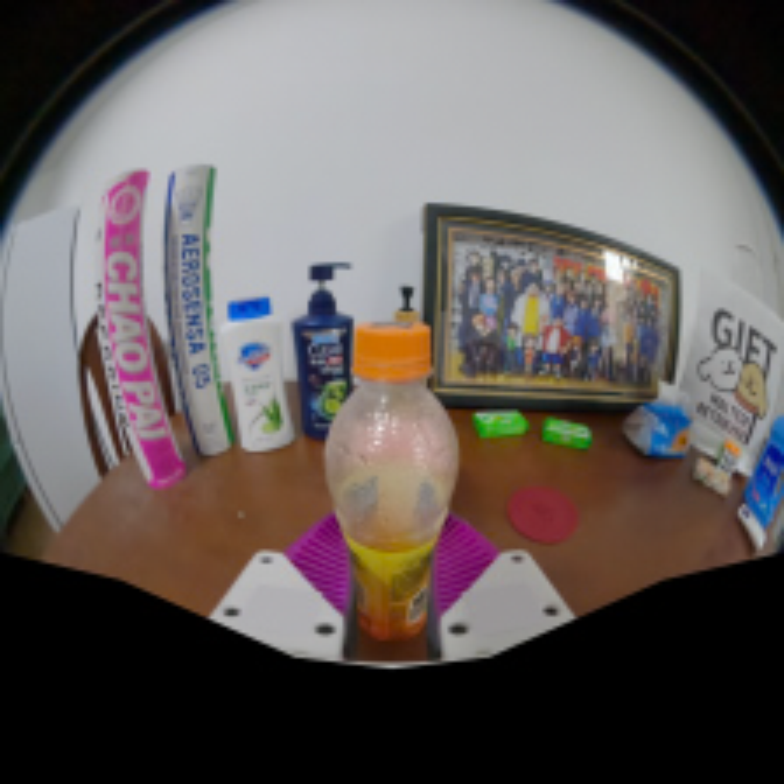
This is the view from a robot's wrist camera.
Does nudging the dark blue pump bottle at (323, 351) on its left side, as the camera sees it, move it farther or closer, relative to the pink-and-white package at (141, 323)?
Answer:
farther
Suppose the pink round lid at (544, 512) stays put and the dark blue pump bottle at (323, 351) is blown away from it. Would the dark blue pump bottle at (323, 351) drift to the right in the photo?
Answer:
no
An arm moving in from the image's left side grabs the first object it reaches horizontally. Which is it, the pink-and-white package at (141, 323) or the orange cap at (393, 348)?
Answer:
the pink-and-white package
After turning the image 90 degrees counterclockwise, is the orange cap at (393, 348) below or above the white bottle at (257, 376)?
Answer:
above
Compared with the white bottle at (257, 376), which side edge of the frame is the pink round lid at (544, 512) farther from, right or left?
Answer:
left
If this photo were turned upside down, which would then appear lower in it: the white bottle at (257, 376) or the pink round lid at (544, 512)?
Answer:
the white bottle
